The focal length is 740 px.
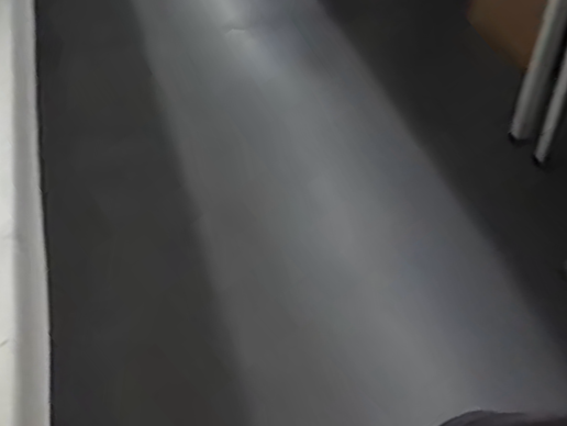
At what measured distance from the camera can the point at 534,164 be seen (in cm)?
266.9

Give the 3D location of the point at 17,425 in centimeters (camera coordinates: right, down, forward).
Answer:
(-26.1, 21.0, 68.6)

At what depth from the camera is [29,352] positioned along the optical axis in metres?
0.755

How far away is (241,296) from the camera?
2191 mm

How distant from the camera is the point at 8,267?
0.791 m

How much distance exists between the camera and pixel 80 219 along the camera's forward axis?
2.692m

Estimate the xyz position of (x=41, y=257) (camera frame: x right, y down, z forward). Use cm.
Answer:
(-32.3, 6.0, 93.6)

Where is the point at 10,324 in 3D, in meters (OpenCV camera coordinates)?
(-0.289, 0.119, 0.738)

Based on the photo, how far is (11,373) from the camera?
2.322 ft

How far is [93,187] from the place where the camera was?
2.687 metres

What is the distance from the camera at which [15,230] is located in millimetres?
858

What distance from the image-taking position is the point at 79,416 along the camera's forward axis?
1.278 meters
